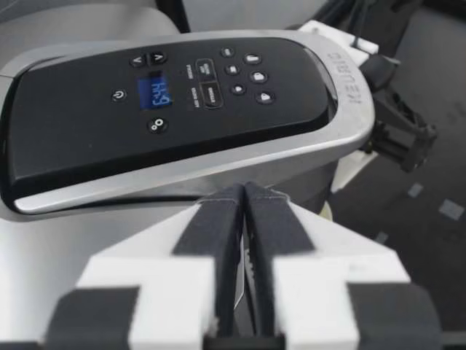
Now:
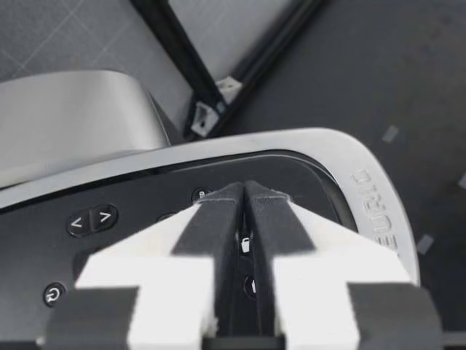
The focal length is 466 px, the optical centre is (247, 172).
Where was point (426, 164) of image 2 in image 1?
[380, 178]
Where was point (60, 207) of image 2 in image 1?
[125, 53]
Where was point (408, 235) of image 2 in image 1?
[366, 86]
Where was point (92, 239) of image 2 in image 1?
[148, 69]
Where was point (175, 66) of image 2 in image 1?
hidden
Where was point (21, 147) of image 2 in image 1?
[92, 33]
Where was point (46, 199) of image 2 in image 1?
[114, 51]
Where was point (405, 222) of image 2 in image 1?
[364, 80]
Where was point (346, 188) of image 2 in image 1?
[325, 59]
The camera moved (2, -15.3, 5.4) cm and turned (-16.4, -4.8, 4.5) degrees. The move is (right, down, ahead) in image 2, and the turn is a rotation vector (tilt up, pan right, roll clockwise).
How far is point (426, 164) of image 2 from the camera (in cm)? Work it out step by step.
In image 1: (380, 178)
Lens distortion: small
Without the rotation = (380, 178) rotated by (16.4, 4.8, -4.5) degrees = (425, 26)
Shift in y = 26 - 164 = -138 px
Pixels from centre = 26 - 172 = -146 px
Depth = (focal length * move down - pixels from centre * move ahead) / shift = (466 * (-15.3) - (-146) * 5.4) / (-138) = (-7129.8 - (-788.4)) / (-138) = -6341.4 / (-138) = 46.0 cm
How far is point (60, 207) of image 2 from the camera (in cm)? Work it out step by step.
In image 1: (125, 53)
Lens distortion: small
Without the rotation = (125, 53) rotated by (16.4, 4.8, -4.5) degrees = (139, -90)
Shift in y = -90 - 207 = -297 px
Pixels from centre = -90 - 172 = -262 px
Depth = (focal length * move down - pixels from centre * move ahead) / shift = (466 * (-15.3) - (-262) * 5.4) / (-297) = (-7129.8 - (-1414.8)) / (-297) = -5715 / (-297) = 19.2 cm
